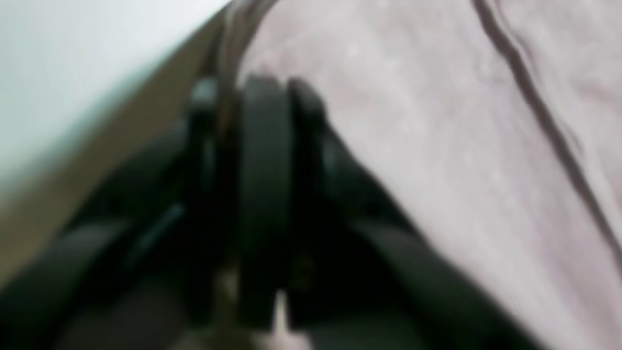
Depth of the spot at column 350, row 104 from the viewer?
176 mm

Estimate the camera's range to the spot at column 258, row 14.
163 mm

Roughly how far is the spot at column 350, row 104 from the spot at column 392, row 330 in the actual scene?
108 mm

What's the length of the vector from the spot at column 196, row 67 to the spot at column 452, row 7?
89 mm

Along the viewing direction, how far away is the spot at column 196, row 67?
155 mm

